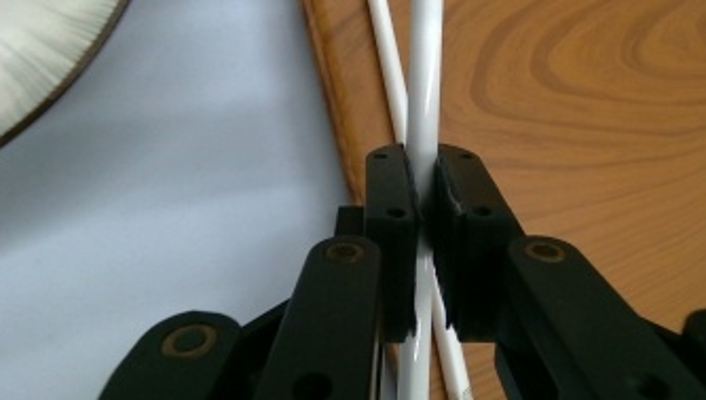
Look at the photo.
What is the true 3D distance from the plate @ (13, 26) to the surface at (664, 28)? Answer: About 21.7 centimeters apart.
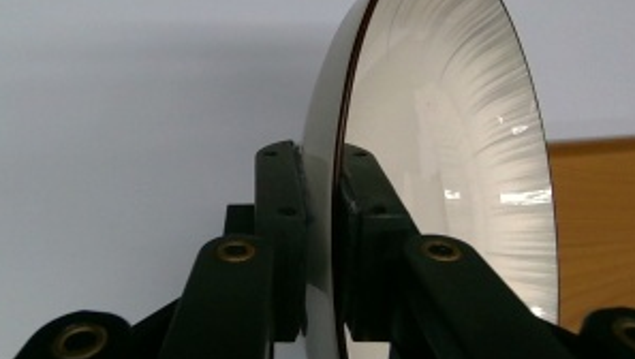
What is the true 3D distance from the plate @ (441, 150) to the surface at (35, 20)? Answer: About 22.8 centimeters apart.
